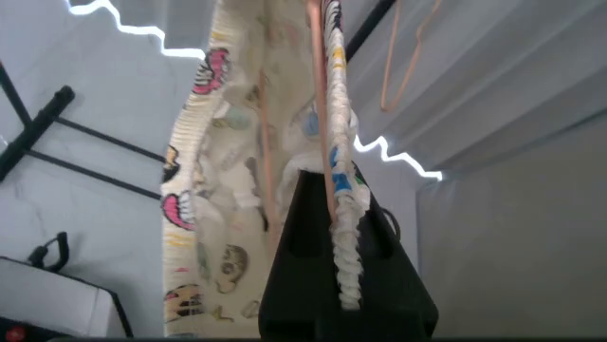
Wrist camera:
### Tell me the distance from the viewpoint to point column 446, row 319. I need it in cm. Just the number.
122

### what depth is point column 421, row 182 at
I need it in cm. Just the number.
163

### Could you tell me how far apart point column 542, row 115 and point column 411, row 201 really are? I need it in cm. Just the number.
69

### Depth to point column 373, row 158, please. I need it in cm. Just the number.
151

